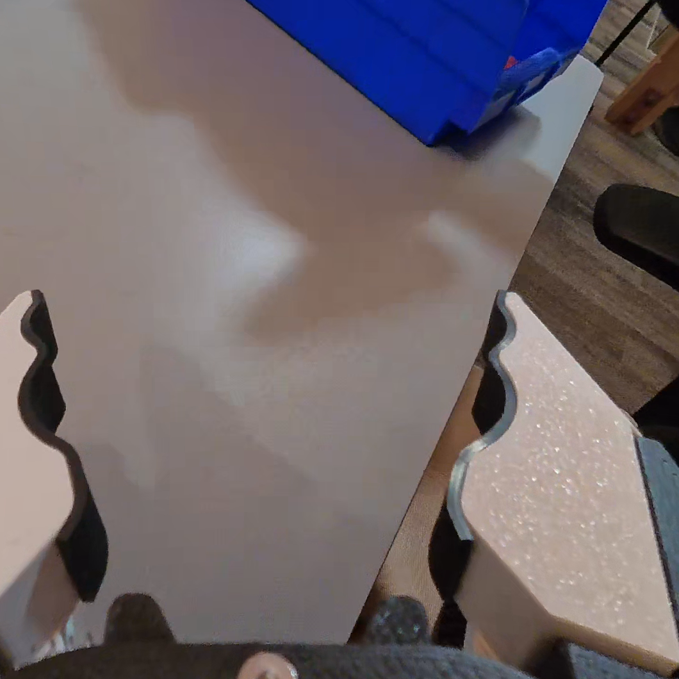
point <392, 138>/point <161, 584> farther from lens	point <392, 138>
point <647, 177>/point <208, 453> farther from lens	point <647, 177>
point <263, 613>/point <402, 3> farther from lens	point <402, 3>
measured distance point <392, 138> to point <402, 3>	3.0 inches
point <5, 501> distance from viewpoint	2.6 inches
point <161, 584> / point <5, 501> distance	3.9 inches
